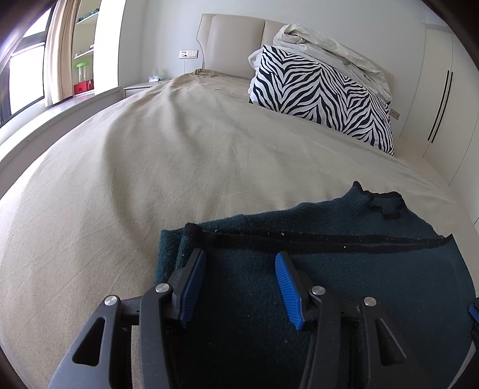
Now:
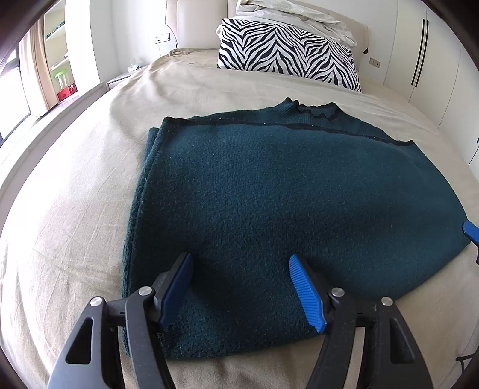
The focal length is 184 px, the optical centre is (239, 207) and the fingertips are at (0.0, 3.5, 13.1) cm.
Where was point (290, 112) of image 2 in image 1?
[363, 210]
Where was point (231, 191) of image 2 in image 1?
out of view
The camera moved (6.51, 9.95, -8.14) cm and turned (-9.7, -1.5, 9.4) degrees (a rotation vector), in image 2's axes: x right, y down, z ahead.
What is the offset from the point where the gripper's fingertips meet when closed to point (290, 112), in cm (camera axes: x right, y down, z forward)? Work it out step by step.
Same point in image 1: (363, 210)
Lens distortion: too large to triangulate
Depth ≈ 25.0 cm
Right of the camera ≈ 7.9 cm
Down from the camera ≈ -14.8 cm
From the fingertips = (right, down, depth) - fingertips = (7.9, -14.8, 25.0) - (0.0, 3.5, 13.1) = (7.9, -18.3, 11.9) cm
Between the fingers? no
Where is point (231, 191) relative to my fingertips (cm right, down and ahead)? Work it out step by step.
Same point in image 1: out of view, so can't triangulate
Depth ≈ 14.4 cm
Right of the camera = (x - centre x) × depth / focal length = (231 - 239) × 14.4 / 184 = -0.6 cm
Down from the camera = (y - centre y) × depth / focal length = (191 - 207) × 14.4 / 184 = -1.3 cm
From the fingertips = (right, down, depth) - fingertips = (-0.6, -1.3, 14.4) - (0.0, 3.5, 13.1) = (-0.6, -4.8, 1.3) cm
Between the fingers? no
